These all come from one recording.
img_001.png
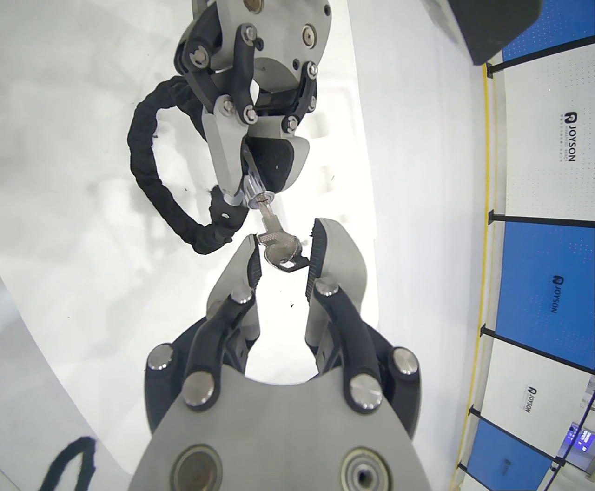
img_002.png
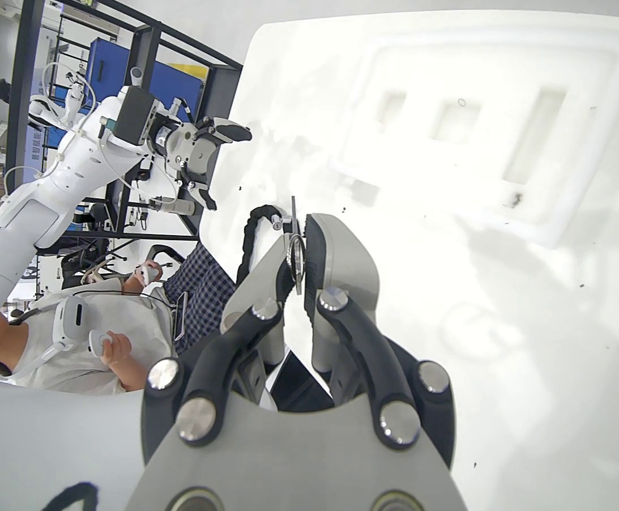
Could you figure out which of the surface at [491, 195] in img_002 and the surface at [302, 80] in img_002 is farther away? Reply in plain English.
Of the surface at [491, 195] in img_002 and the surface at [302, 80] in img_002, the one with the larger depth is the surface at [302, 80] in img_002.
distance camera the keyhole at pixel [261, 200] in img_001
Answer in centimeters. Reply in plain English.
Measured from the camera, the keyhole at pixel [261, 200] in img_001 is 14.6 centimeters away.
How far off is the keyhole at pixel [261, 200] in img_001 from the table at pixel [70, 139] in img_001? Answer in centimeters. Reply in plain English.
The actual distance between the table at pixel [70, 139] in img_001 and the keyhole at pixel [261, 200] in img_001 is close to 27.8 centimeters.
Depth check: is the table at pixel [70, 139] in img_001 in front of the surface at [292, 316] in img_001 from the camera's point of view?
yes
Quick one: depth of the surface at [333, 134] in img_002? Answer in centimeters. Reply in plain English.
The range from the camera to the surface at [333, 134] in img_002 is 46.0 centimeters.
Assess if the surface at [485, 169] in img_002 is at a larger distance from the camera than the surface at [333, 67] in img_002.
no
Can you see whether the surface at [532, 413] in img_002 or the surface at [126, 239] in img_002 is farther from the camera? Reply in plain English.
Of the two, the surface at [532, 413] in img_002 and the surface at [126, 239] in img_002, the farther is the surface at [126, 239] in img_002.
